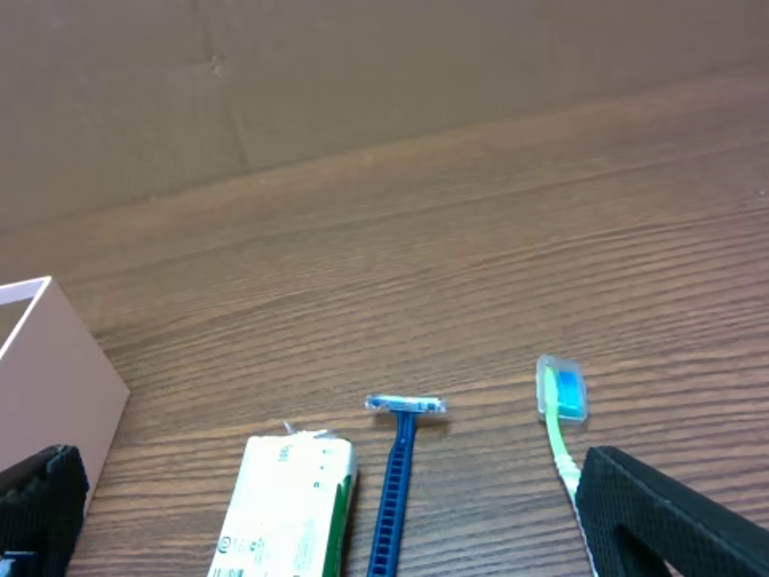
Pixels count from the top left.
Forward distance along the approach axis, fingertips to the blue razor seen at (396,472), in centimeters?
12.6 cm
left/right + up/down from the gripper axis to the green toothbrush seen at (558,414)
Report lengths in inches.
right: 4.7 in; down: 3.9 in
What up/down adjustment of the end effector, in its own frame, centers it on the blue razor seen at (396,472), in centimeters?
down: 12.1 cm
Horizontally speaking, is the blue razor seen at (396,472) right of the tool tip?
yes
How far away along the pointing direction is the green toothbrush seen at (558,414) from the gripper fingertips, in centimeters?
14.5 cm
